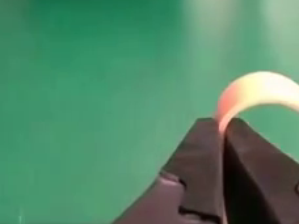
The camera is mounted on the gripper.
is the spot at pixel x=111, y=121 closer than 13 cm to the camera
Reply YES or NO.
NO

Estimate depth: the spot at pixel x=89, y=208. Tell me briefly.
25.4 cm or so.

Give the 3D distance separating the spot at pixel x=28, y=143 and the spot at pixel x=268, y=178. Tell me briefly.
~23.5 cm

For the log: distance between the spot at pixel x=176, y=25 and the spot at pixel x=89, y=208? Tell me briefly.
Just about 16.4 cm.

